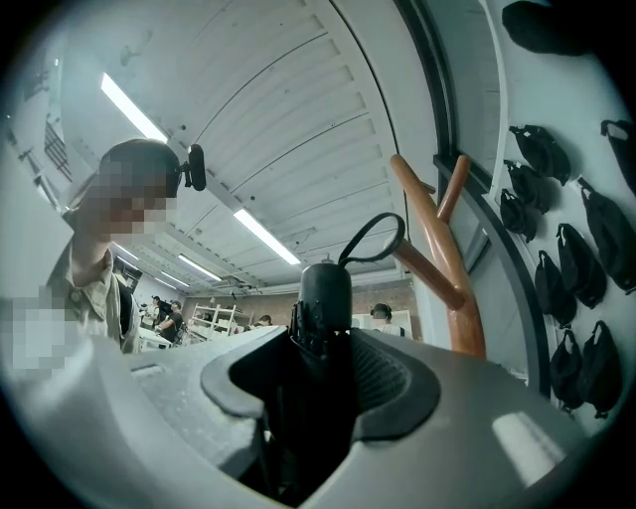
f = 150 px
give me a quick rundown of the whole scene It's an indoor workspace with a pale ridged ceiling, and a person stands on the left with a device strapped to their head. A black cylindrical part with a looped cable sits in the middle, with a branched wooden stand behind it. Black bags or pouches hang on the wall at right, and more people are in the background.
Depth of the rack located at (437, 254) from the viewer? 0.5 ft
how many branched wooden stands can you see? Just one
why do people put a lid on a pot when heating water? It traps heat so the water boils sooner.
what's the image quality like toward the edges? Heavily warped, with dark corners
